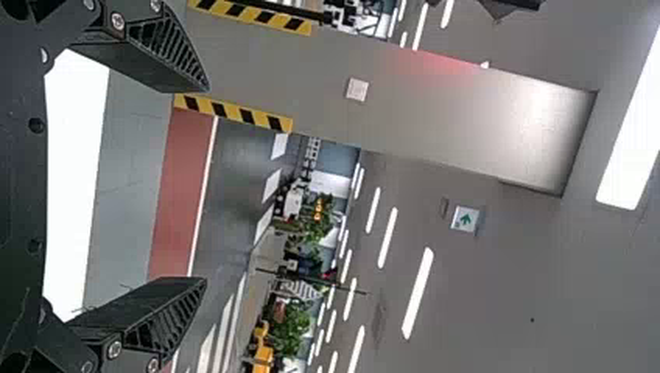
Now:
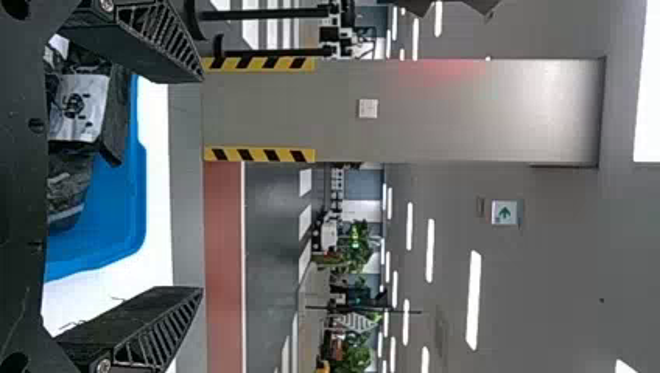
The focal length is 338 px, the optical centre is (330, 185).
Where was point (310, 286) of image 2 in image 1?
[264, 249]
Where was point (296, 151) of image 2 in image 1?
[273, 117]
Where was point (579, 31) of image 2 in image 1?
[580, 60]
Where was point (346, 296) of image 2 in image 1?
[298, 263]
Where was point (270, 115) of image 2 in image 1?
[253, 73]
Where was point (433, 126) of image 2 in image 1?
[418, 123]
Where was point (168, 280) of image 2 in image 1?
[82, 261]
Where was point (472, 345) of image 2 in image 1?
[406, 335]
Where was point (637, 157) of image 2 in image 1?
[599, 197]
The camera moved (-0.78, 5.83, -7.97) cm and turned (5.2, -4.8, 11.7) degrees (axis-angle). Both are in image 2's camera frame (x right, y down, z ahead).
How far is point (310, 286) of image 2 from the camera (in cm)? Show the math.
In image 1: (264, 249)
Lens distortion: small
Without the rotation = (264, 249) rotated by (-5.2, 4.8, -11.7) degrees = (309, 290)
Parallax in y = 290 - 286 = 4 px, too small to triangulate
Depth ≈ 809.5 cm
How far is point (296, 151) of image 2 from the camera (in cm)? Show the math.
In image 1: (273, 117)
Lens distortion: small
Without the rotation = (273, 117) rotated by (-5.2, 4.8, -11.7) degrees = (293, 159)
Parallax in y = 159 - 151 = 8 px, too small to triangulate
Depth ≈ 234.3 cm
